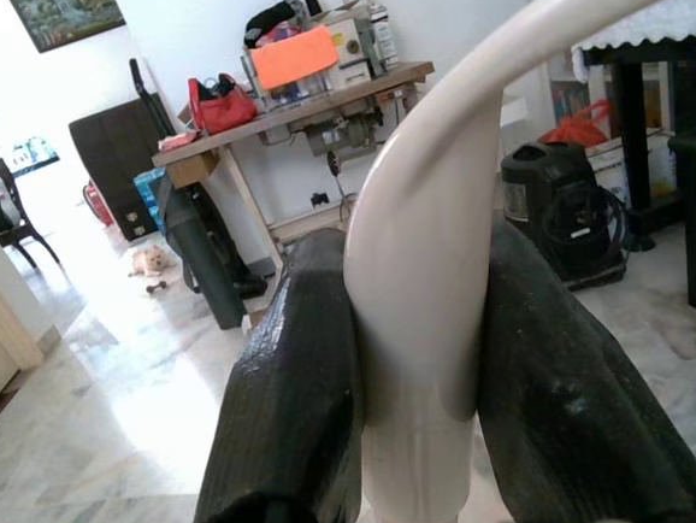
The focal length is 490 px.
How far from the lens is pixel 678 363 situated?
1.017 meters

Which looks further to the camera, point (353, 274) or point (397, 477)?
point (397, 477)

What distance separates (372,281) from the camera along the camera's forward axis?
0.215 ft

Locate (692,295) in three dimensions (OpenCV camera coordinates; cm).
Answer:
(82.9, 8.2, 114.3)

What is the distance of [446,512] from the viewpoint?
0.318 ft

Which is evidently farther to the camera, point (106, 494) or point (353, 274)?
point (106, 494)

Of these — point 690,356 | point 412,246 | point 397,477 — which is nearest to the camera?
point 412,246

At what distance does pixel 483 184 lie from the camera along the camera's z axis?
2.39 inches

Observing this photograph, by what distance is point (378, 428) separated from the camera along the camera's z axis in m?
0.081

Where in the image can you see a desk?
(298, 109)

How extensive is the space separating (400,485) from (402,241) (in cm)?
5.2

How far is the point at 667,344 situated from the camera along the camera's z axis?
3.520 ft

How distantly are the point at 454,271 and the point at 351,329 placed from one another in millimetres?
16

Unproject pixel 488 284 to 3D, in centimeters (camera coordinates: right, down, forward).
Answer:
(2.1, 0.3, 7.1)

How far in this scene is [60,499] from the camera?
1.271m

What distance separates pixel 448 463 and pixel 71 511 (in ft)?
4.769

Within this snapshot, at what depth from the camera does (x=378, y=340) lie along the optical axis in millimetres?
70
